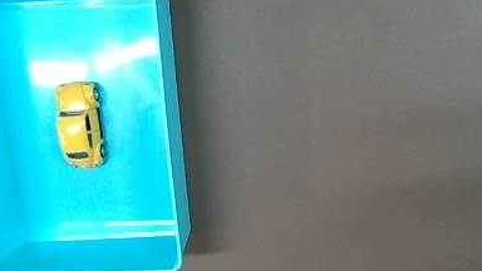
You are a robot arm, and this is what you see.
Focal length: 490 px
1. For the yellow beetle car, the stationary target, which direction must the turquoise bin at x=6, y=37 be moved horizontally in the image?
right
2. In this photo, which way must the turquoise bin at x=6, y=37 travel vertically to reach the yellow beetle car: up or down?
down
